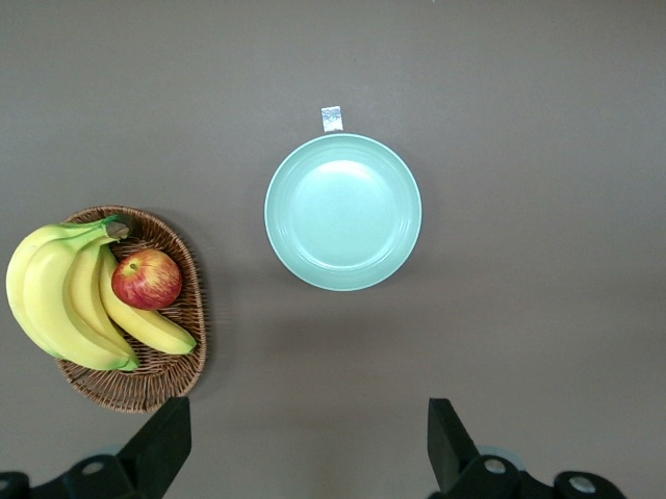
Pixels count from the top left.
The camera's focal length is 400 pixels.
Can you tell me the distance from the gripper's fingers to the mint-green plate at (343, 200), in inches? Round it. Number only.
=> 15
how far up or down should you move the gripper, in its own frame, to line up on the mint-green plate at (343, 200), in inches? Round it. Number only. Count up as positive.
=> 4
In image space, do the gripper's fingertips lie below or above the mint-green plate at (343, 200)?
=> below
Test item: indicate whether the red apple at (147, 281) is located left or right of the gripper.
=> left
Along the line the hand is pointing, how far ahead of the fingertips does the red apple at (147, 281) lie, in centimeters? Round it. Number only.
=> 32
